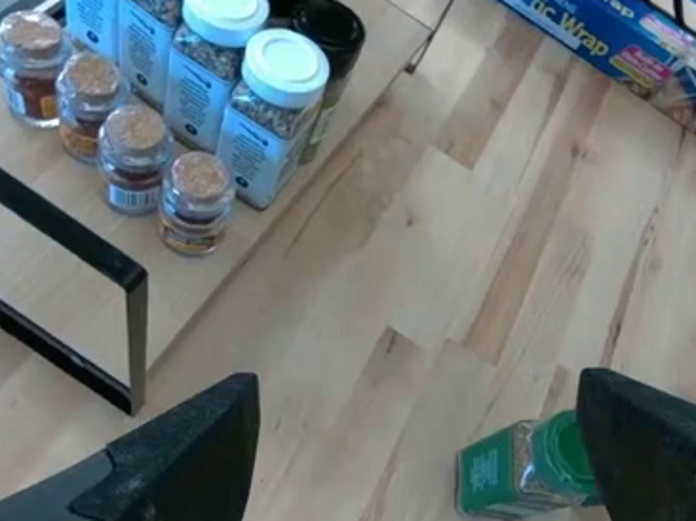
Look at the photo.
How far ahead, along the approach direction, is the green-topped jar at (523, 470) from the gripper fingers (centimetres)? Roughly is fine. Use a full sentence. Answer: The forward offset of the green-topped jar at (523, 470) from the gripper's fingertips along the tool axis is 19 centimetres.
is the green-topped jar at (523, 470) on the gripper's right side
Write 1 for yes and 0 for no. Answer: 1
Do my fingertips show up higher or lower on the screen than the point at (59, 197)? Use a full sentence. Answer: In the picture, the fingertips appear lower than the point at (59, 197).
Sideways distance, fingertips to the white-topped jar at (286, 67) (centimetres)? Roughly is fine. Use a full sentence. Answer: The sideways correction needed to align the end effector with the white-topped jar at (286, 67) is 5 centimetres left.
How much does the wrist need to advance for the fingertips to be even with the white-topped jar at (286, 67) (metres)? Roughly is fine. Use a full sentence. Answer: The axial distance from the jaws to the white-topped jar at (286, 67) is 0.24 metres.
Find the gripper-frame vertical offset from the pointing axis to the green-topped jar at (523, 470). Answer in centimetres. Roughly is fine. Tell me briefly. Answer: Move the gripper 15 centimetres down.
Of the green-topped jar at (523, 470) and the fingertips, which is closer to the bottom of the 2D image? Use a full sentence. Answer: The green-topped jar at (523, 470) is closer to the bottom edge than the fingertips.
